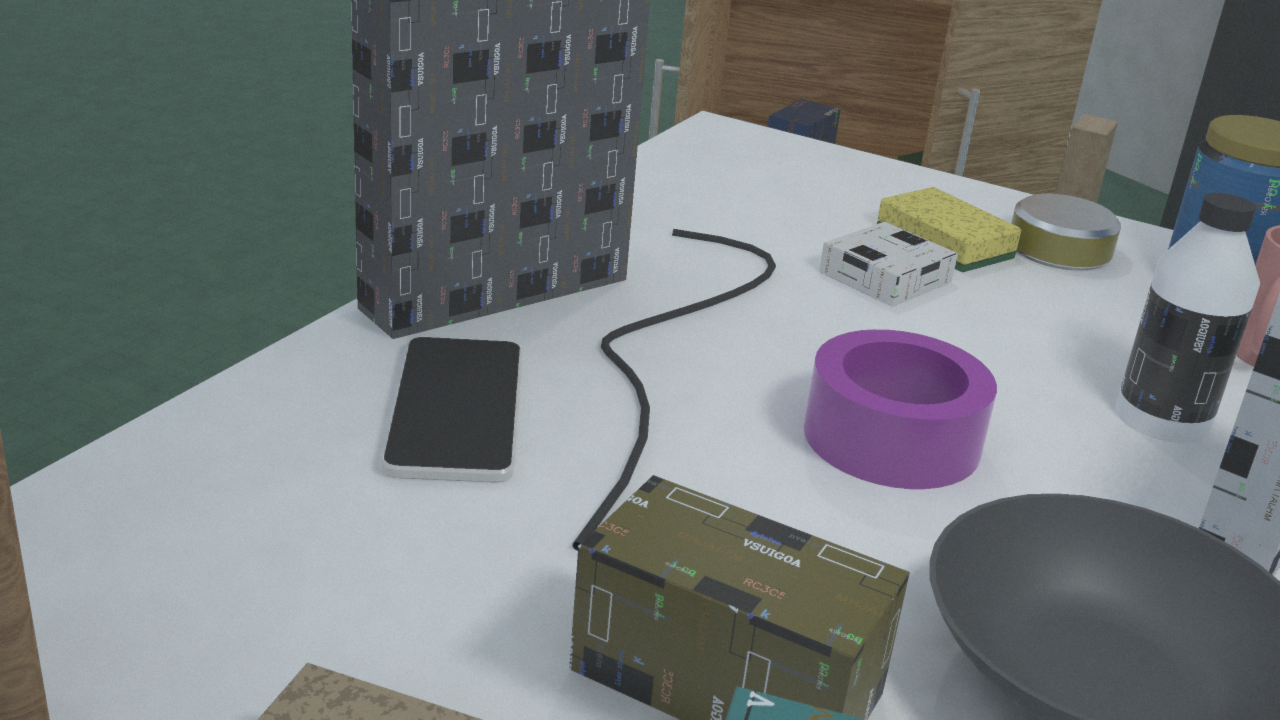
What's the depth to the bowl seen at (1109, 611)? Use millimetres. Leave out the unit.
700
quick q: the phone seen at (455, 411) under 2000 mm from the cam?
yes
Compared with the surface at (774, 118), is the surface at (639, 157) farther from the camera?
no
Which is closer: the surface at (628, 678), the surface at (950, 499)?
surface at (628, 678)
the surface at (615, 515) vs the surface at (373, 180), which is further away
surface at (373, 180)
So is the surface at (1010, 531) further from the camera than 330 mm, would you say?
yes
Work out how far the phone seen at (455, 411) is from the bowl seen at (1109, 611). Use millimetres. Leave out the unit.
382
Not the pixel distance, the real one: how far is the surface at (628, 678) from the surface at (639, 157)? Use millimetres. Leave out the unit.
703
